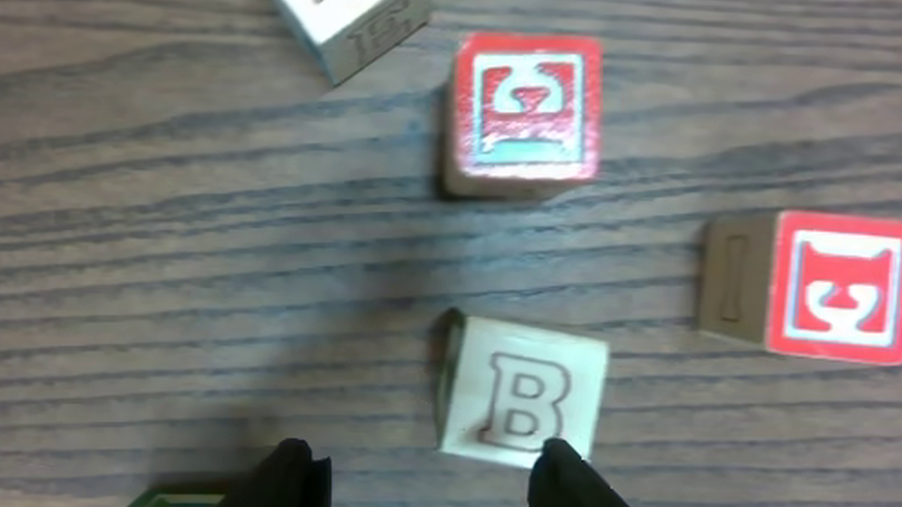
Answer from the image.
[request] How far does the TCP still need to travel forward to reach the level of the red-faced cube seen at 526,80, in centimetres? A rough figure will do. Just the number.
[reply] 5
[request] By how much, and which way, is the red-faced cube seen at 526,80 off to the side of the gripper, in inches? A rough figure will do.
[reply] right by 1
